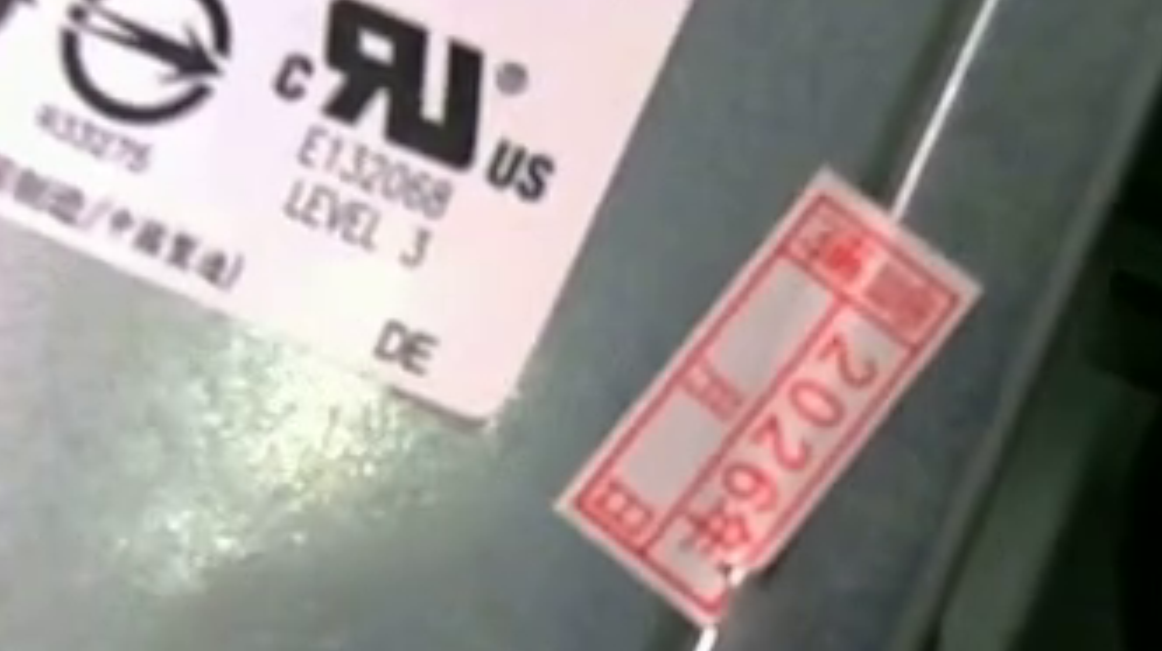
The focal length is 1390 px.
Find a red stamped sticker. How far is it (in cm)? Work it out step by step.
Location: (771, 393)
Endpoints: (633, 569), (901, 232)
Apparent span = sqrt((901 - 633)^2 + (569 - 232)^2) = 431 px
Physical span: about 1.5 cm
Distance from the camera = focal length * physical span / apparent span = 1390 * 1.5 / 431 = 4.8 cm
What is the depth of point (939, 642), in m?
0.199
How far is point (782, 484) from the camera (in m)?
0.047
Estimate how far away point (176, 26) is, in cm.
4.8
